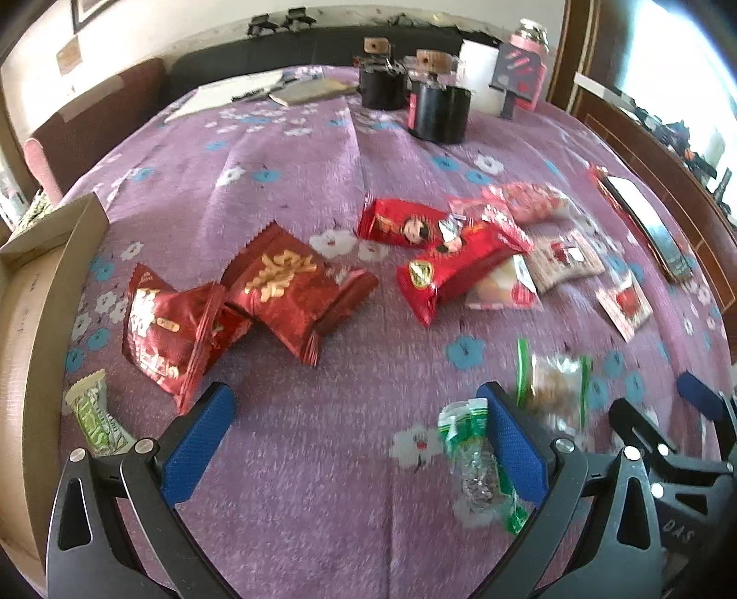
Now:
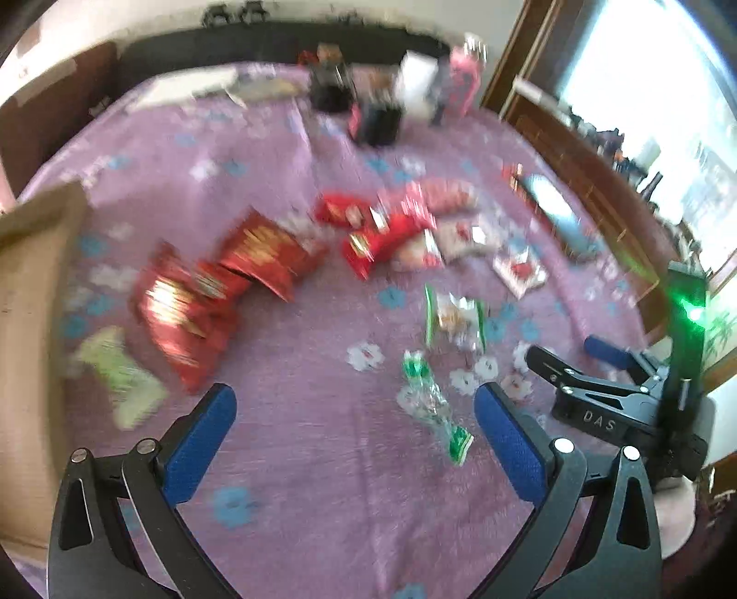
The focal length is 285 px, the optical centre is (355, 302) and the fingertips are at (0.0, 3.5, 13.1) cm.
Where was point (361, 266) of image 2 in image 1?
[422, 305]
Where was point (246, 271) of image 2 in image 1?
[252, 312]
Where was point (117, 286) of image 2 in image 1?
[116, 317]
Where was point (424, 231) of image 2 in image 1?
[513, 254]
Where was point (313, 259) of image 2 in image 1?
[350, 296]
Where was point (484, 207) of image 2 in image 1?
[577, 218]
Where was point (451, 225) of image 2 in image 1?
[544, 243]
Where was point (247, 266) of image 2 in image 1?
[254, 304]
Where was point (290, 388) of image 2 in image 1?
[306, 486]
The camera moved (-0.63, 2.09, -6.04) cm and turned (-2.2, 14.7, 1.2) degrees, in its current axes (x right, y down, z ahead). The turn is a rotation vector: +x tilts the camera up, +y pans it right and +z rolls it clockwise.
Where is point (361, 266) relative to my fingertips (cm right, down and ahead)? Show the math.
Same point in image 1: (422, 305)
Lens distortion: small
Without the rotation = (422, 305) rotated by (2.2, -14.7, -1.2) degrees = (348, 293)
Shift in y = 293 - 266 = 27 px
Pixels from centre = 293 - 302 = -9 px
Depth = (focal length * move down - pixels from centre * move ahead) / shift = (285 * 2.09 - (-9) * (-6.04)) / 27 = (595.65 - 54.36) / 27 = 541.29 / 27 = 20.0 cm
Right of the camera = (x - centre x) * depth / focal length = (361 - 355) * 20.0 / 285 = 0.4 cm
Down from the camera = (y - centre y) * depth / focal length = (266 - 302) * 20.0 / 285 = -2.5 cm
From the fingertips = (right, down, depth) - fingertips = (0.4, -2.5, 20.0) - (0.0, 3.5, 13.1) = (0.4, -6.0, 6.9) cm
Is that point where the fingertips would close? no
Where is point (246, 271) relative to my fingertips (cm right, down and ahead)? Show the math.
Same point in image 1: (252, 312)
Lens distortion: small
Without the rotation = (252, 312) rotated by (2.2, -14.7, -1.2) degrees = (159, 305)
Shift in x = 159 - 246 = -87 px
Pixels from centre = 159 - 355 = -196 px
Depth = (focal length * move right - pixels from centre * move ahead) / shift = (285 * (-0.63) - (-196) * (-6.04)) / (-87) = (-179.55 - 1183.84) / (-87) = -1363.39 / (-87) = 15.7 cm
Right of the camera: about -6.3 cm
Down from the camera: about -1.8 cm
From the fingertips = (right, down, depth) - fingertips = (-6.3, -1.8, 15.7) - (0.0, 3.5, 13.1) = (-6.3, -5.3, 2.6) cm
Is that point where the fingertips would close? no
